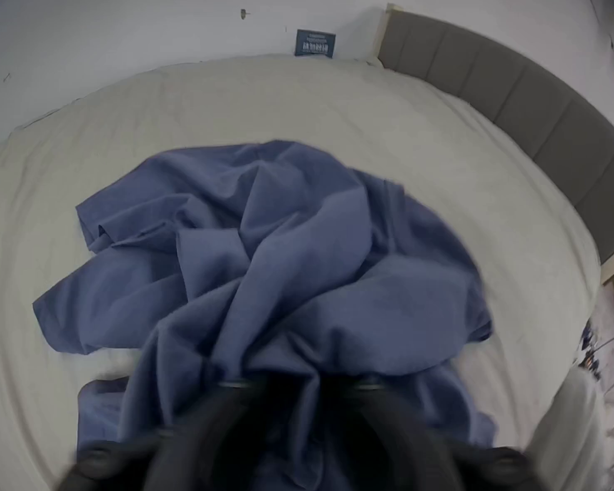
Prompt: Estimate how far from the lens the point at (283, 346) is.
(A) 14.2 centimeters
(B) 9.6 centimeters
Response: B

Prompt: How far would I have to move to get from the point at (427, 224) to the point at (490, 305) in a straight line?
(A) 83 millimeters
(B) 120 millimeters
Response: B

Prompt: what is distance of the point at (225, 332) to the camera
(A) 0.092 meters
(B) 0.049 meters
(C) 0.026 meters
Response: A

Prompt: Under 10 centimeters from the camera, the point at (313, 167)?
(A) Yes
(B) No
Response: B

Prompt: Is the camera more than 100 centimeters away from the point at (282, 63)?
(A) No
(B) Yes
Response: A

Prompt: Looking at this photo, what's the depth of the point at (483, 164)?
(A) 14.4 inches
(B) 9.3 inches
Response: A

